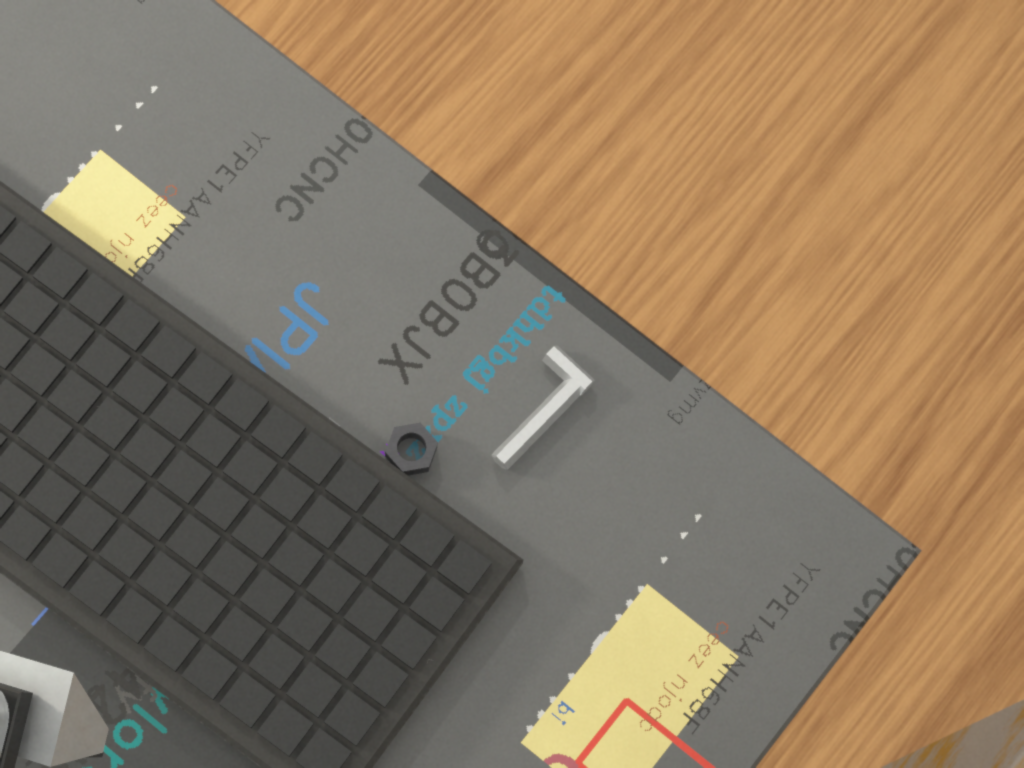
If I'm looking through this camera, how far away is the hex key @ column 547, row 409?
98.0 cm

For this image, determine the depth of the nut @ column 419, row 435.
97.3 cm

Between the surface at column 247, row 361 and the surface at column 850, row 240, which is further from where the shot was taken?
The surface at column 850, row 240

